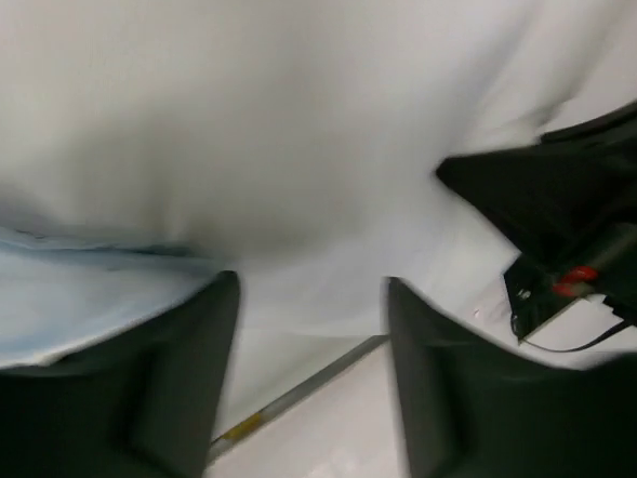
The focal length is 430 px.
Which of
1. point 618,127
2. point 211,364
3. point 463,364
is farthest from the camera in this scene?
point 618,127

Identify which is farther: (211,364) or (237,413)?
(237,413)

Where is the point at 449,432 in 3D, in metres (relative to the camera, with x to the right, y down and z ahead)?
(0.022, 0.032, 0.069)

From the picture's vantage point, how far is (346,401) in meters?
0.432

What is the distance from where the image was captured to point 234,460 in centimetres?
40.2

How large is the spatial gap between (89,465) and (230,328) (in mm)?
71

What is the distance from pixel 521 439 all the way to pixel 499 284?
440 mm

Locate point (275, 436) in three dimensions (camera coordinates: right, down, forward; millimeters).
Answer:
(-42, 193, 412)

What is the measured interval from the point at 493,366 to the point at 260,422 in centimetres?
37.6

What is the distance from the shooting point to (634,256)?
0.558ft

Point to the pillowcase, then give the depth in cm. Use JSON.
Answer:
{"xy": [57, 296], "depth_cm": 14.0}

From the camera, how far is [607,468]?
36mm

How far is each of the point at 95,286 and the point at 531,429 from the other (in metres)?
0.140

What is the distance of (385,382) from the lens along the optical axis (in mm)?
444

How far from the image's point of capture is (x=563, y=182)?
187mm

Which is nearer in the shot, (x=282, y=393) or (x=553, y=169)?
(x=553, y=169)

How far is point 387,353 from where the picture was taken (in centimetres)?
43.2

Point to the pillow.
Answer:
(306, 111)

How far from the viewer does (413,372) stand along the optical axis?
98mm
